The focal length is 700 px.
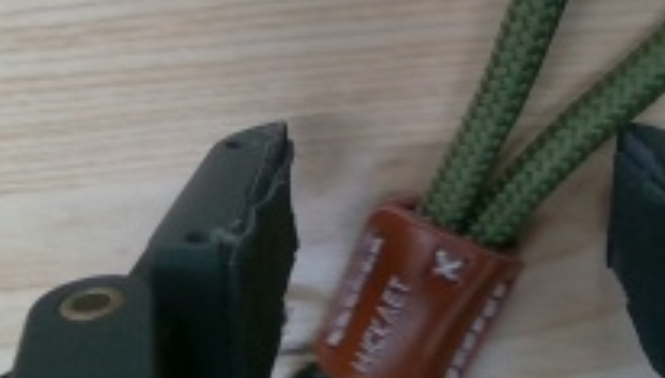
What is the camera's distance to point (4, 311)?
138 mm

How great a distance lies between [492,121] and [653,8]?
33 mm

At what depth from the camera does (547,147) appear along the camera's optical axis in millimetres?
86

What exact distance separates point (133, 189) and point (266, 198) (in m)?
0.05

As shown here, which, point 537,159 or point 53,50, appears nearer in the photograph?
point 537,159

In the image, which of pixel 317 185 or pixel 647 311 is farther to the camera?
pixel 317 185

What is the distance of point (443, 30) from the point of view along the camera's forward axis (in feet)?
0.33

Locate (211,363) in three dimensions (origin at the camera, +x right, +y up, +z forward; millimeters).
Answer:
(-12, -17, 73)

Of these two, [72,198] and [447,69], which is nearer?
[447,69]

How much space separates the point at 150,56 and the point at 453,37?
0.05 metres

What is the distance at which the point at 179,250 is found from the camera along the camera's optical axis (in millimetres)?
69

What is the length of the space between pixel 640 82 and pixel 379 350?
2.11 inches

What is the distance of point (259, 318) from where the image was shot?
0.255 feet

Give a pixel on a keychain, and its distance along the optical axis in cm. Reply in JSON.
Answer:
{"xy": [414, 308], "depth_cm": 10.6}

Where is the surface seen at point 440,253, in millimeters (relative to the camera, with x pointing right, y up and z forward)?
(16, -9, 100)

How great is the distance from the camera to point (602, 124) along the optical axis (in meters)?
0.08

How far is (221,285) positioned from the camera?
0.229 feet

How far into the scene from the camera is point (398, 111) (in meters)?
0.11
